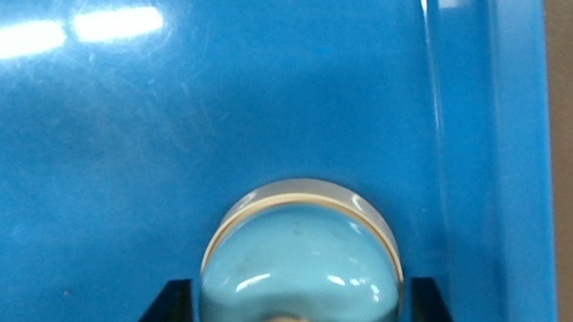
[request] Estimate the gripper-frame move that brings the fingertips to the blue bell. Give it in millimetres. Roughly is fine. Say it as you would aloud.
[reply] right by two millimetres, then up by nineteen millimetres, then back by thirty-three millimetres
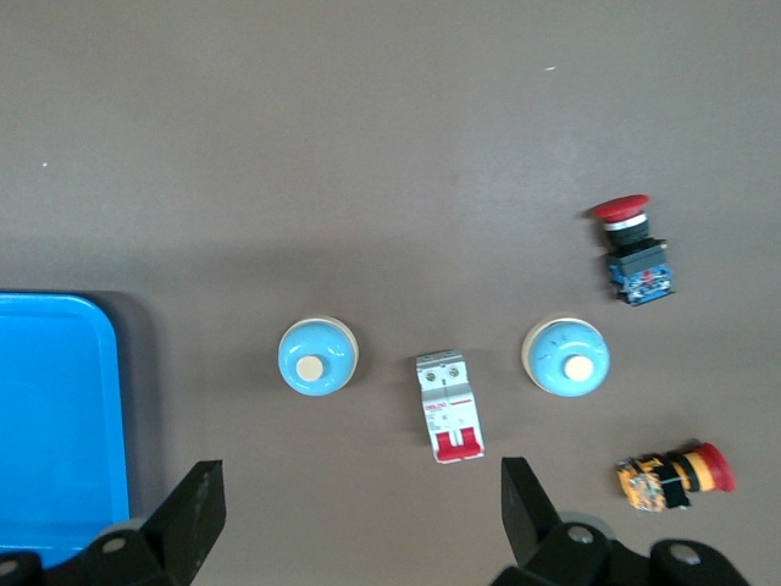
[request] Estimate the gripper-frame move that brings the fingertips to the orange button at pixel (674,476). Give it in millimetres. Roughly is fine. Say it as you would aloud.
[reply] right by two hundred thirty-six millimetres, then down by one hundred eight millimetres, then forward by one hundred ninety-four millimetres
